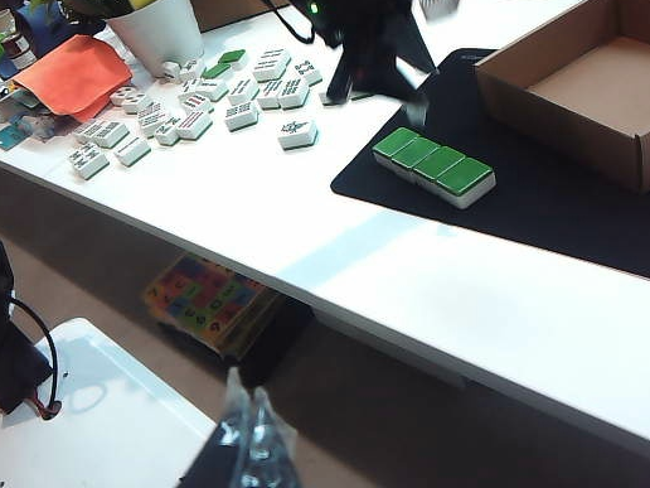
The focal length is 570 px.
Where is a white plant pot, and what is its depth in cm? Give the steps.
Pixel: (160, 33)
Edges: (130, 50), (195, 16)
Size in pixels = √((195 − 130)² + (50 − 16)²) = 73 px
Physical size ≈ 13.6 cm
Distance from the camera = focal length × physical size / size in pixels = 570 × 13.6 / 73 = 106.2 cm
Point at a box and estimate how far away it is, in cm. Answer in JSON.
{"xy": [600, 83], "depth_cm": 59.2}
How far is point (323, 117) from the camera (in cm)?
75.6
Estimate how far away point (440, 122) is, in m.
0.65
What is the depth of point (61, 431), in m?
0.53
